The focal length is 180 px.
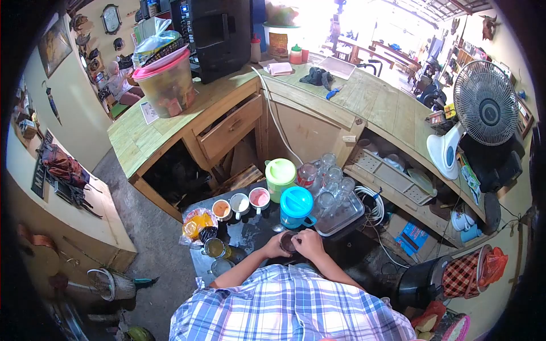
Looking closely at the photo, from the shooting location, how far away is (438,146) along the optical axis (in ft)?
1.905

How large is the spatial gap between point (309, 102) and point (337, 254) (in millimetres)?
1305

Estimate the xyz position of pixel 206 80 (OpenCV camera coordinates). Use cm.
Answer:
(-35.9, -44.2, 77.1)

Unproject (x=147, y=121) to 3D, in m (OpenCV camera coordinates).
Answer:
(-0.599, -0.208, 0.637)

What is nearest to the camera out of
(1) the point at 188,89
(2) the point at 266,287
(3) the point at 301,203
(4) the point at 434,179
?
(2) the point at 266,287

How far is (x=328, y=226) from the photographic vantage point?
70.3 cm

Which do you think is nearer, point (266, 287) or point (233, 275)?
point (266, 287)

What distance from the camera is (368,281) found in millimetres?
1202

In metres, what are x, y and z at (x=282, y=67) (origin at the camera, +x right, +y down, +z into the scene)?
(0.034, -0.521, 0.822)

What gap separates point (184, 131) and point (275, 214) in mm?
525

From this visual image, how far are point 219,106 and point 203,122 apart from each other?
10.5 cm

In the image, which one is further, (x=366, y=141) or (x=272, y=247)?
(x=366, y=141)

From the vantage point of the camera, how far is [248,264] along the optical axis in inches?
18.83

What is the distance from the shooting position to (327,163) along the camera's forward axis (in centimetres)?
76.5

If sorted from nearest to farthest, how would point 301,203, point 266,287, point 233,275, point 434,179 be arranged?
point 266,287, point 233,275, point 301,203, point 434,179

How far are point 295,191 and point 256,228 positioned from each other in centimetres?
27.2

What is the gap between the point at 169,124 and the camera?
621mm

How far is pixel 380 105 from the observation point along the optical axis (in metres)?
0.744

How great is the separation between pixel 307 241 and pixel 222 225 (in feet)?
1.229

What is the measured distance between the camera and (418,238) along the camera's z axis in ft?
3.351

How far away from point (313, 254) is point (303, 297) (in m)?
0.250

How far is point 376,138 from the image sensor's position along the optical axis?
2.924 ft

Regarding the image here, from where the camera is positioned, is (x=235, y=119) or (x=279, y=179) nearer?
(x=279, y=179)
